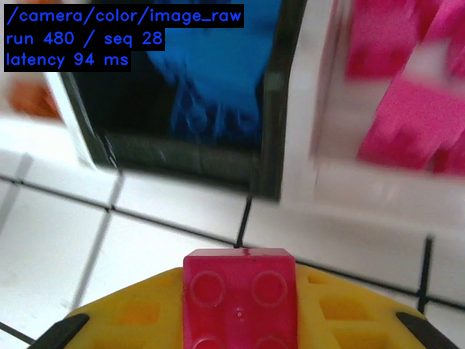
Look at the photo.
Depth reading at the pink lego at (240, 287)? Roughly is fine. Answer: 3 inches
